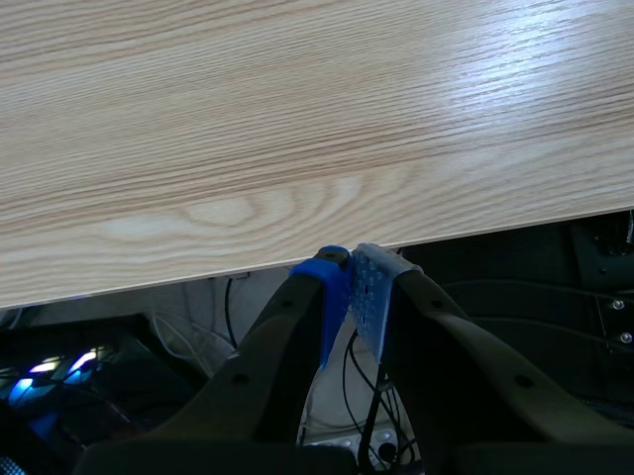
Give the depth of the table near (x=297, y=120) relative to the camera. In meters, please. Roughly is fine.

Around 0.19 m.

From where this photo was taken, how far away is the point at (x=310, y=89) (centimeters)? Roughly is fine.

Around 19 cm.

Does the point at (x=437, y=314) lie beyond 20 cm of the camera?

No.

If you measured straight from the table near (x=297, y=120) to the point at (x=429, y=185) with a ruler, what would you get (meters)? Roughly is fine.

Around 0.07 m.

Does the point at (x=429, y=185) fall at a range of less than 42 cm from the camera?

Yes.

